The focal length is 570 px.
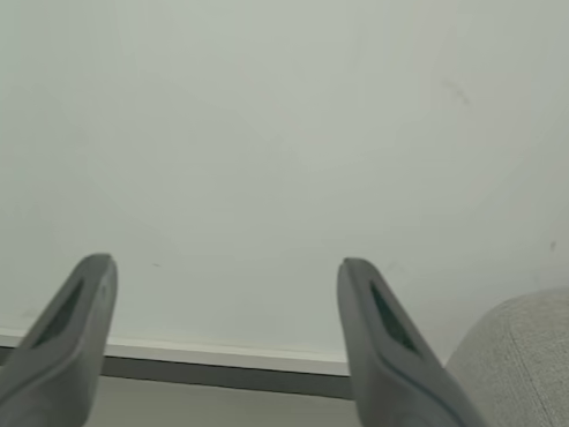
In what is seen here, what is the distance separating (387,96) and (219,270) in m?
0.30

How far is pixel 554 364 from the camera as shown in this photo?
0.37 m

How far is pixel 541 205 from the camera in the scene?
2.148ft

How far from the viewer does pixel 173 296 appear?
75.0 centimetres

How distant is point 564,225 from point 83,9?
59.2 centimetres

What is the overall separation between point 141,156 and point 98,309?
23.76 inches

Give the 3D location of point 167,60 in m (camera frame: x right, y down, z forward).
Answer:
(-0.131, -0.170, 0.623)

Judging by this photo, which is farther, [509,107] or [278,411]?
[278,411]

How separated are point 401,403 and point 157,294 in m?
0.70

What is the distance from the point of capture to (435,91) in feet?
2.01

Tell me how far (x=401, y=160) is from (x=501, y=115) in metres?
0.11

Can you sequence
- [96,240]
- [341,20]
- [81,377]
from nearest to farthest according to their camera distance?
[81,377], [341,20], [96,240]

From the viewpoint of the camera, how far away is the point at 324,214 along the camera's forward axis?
68.1 centimetres

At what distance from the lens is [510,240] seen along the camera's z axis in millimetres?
676

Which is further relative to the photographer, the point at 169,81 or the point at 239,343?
the point at 239,343

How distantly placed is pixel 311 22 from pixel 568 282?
42.7 centimetres

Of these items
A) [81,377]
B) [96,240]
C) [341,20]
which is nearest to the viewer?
[81,377]

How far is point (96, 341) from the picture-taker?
0.09m

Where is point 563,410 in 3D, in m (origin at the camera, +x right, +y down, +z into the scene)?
(0.163, 0.116, 0.334)

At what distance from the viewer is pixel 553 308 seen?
1.382 feet

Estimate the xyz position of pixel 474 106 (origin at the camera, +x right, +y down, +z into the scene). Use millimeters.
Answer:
(200, -112, 616)

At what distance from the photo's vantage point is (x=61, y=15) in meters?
0.61

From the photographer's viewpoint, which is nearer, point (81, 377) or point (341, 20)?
point (81, 377)
